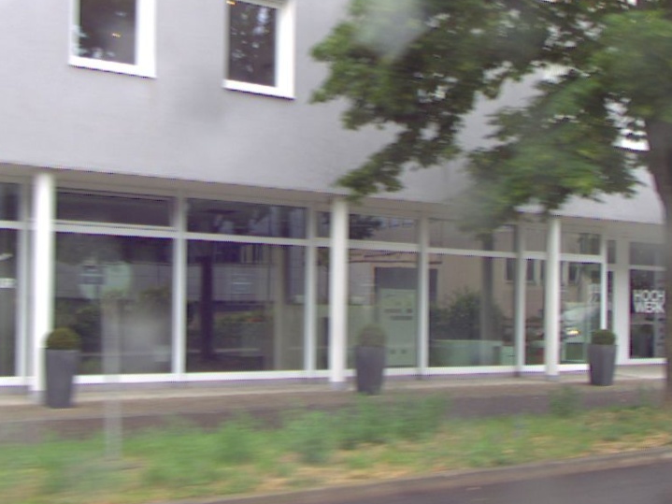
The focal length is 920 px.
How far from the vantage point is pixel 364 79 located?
11.1 m

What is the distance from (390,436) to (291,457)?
1.49m

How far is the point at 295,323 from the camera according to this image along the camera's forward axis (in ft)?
55.9

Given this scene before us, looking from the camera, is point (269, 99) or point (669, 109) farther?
point (269, 99)

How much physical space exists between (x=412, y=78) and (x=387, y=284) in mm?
8119

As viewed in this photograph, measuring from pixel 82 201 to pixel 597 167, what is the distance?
825cm

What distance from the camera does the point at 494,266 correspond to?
22.8m

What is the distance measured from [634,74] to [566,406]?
445cm

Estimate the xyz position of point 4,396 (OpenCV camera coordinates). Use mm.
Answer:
(-4456, 1850, 11907)

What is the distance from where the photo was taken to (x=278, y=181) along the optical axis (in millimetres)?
14730

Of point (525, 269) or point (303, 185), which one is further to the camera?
point (525, 269)

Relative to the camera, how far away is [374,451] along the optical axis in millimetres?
7592

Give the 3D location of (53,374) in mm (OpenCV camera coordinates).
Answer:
(-3707, 1541, 11712)

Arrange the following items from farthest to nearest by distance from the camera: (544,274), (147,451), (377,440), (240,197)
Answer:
(544,274), (240,197), (377,440), (147,451)

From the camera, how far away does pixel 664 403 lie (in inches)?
445

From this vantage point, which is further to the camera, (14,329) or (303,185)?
(303,185)

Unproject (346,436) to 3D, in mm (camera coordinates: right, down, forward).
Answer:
(80, 1595, 8288)

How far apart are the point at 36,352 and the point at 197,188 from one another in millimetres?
3965

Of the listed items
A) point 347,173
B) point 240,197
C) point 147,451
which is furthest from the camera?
point 240,197

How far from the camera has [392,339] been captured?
18.4m

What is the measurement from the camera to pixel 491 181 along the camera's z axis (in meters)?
9.91

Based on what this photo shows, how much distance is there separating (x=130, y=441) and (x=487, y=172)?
5.43 metres

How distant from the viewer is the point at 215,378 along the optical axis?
48.3 ft
